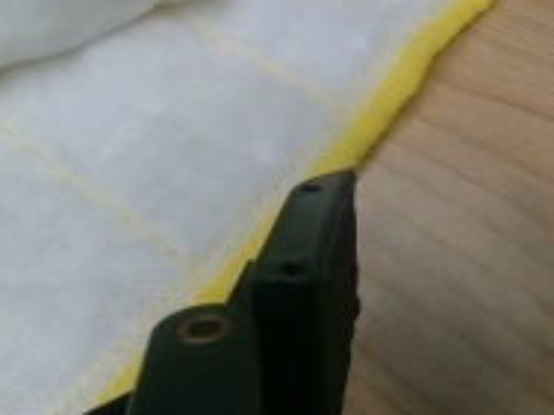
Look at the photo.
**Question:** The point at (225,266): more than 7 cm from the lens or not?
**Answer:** Yes.

